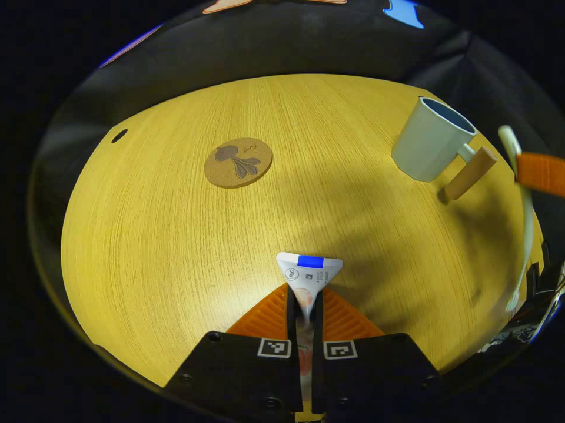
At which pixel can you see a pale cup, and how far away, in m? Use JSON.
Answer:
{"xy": [432, 145], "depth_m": 0.141}

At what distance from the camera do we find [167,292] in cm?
14.7

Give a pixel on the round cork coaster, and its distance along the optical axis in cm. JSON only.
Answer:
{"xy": [238, 162], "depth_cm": 21.7}

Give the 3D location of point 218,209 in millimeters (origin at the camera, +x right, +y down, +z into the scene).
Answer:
(-68, -3, 190)

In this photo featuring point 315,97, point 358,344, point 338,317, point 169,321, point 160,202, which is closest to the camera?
point 358,344

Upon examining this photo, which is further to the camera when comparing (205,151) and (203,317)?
(205,151)

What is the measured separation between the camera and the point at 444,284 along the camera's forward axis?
0.128 meters

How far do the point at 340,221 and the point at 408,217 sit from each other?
0.080 metres

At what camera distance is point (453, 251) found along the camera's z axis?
0.144 m

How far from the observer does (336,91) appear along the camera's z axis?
32.9 cm

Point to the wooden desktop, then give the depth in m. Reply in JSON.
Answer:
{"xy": [168, 235], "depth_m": 0.178}

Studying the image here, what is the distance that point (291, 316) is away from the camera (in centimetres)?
9.6

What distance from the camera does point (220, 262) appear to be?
162mm

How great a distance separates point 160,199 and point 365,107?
38.9 cm

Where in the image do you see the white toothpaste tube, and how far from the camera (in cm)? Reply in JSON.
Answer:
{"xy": [308, 274], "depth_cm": 12.7}

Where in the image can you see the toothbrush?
[526,223]

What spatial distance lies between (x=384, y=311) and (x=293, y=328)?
99mm

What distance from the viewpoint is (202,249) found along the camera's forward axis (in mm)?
169

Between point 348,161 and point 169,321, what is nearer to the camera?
point 169,321

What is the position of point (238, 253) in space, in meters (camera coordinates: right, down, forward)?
(-0.041, 0.043, 0.166)

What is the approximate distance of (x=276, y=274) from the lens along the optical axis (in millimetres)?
155

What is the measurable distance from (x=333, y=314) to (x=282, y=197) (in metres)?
0.134
